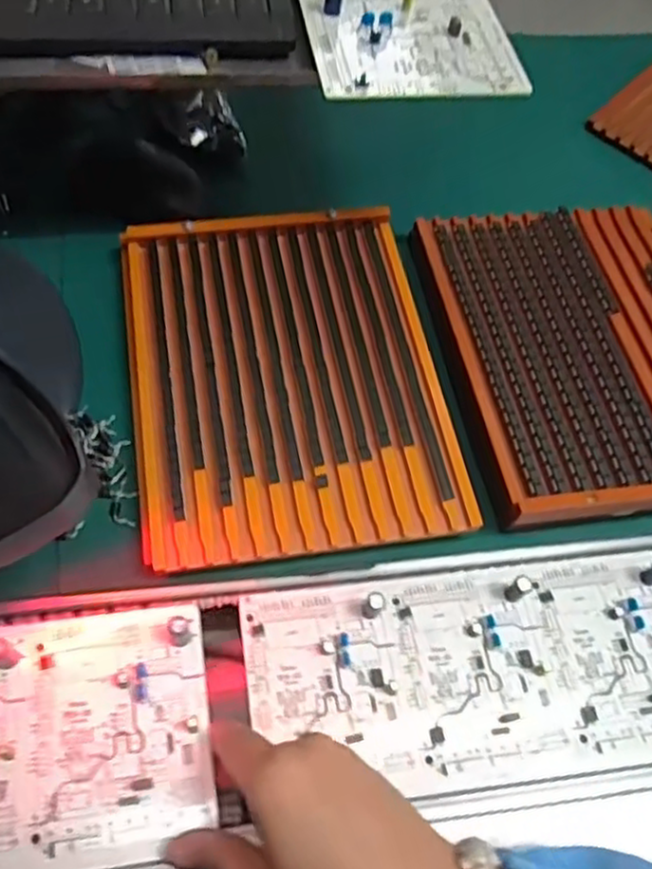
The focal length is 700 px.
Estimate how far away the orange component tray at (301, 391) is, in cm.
44.1
